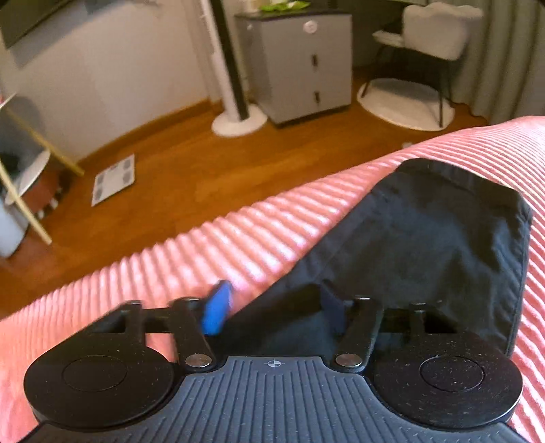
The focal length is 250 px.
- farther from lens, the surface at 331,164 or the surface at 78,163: the surface at 78,163
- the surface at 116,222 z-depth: 37.1 inches
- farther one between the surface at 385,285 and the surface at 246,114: the surface at 246,114
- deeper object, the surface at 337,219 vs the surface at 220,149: the surface at 220,149
